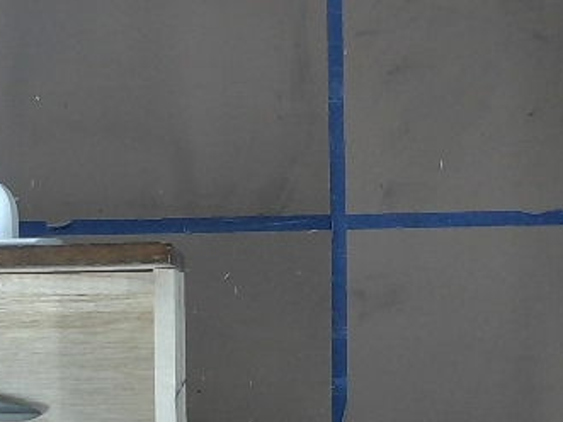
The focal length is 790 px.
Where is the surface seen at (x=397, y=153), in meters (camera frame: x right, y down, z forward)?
(0.074, -0.036, 0.524)

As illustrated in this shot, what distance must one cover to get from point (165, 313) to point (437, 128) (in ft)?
0.842

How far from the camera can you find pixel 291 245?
0.518 meters

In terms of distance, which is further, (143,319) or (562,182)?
(562,182)

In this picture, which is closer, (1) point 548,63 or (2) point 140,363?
(2) point 140,363

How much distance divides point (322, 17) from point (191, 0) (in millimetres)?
85

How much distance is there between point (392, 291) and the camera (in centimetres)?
52.1

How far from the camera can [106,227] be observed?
1.682ft

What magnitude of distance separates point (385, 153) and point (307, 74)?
72mm

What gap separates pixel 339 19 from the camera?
20.70 inches

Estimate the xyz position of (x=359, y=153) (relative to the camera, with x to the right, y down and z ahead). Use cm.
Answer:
(5.0, -3.6, 52.3)

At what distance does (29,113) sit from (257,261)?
0.581 feet

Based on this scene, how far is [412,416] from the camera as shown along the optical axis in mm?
518

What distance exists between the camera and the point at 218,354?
51.3 centimetres

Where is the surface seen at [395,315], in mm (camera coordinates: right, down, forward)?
(74, 69, 520)

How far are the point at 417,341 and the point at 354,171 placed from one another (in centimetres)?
11.9

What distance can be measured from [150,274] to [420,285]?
0.684ft

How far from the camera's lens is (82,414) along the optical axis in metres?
0.381

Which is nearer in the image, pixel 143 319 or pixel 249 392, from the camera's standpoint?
pixel 143 319

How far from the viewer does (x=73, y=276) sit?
15.12 inches

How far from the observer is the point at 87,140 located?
1.685 ft
